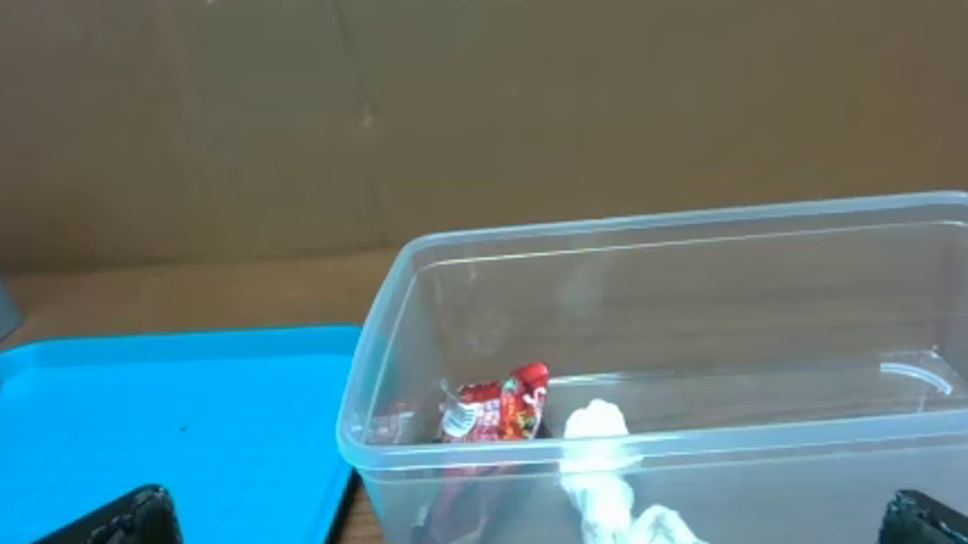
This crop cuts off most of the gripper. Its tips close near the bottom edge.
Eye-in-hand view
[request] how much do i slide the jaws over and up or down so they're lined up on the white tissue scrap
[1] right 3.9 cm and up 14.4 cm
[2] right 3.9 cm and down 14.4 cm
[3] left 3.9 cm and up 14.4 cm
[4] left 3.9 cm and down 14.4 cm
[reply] [2]
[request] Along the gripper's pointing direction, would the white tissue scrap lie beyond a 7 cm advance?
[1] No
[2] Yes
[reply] [2]
